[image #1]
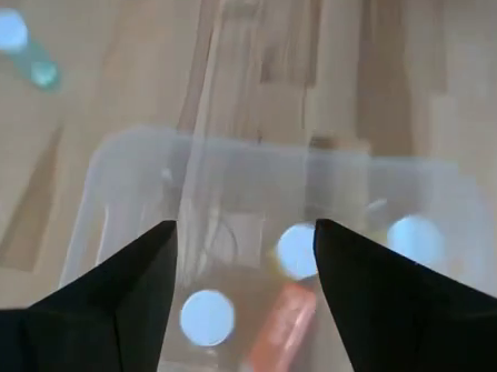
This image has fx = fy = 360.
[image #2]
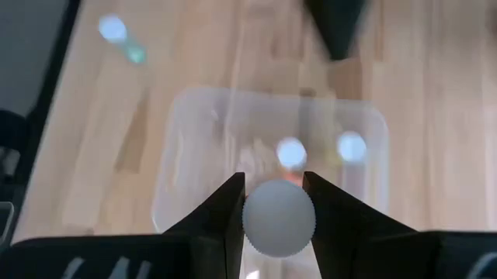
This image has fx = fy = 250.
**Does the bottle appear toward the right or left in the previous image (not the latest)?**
Left

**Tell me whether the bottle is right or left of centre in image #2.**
Left

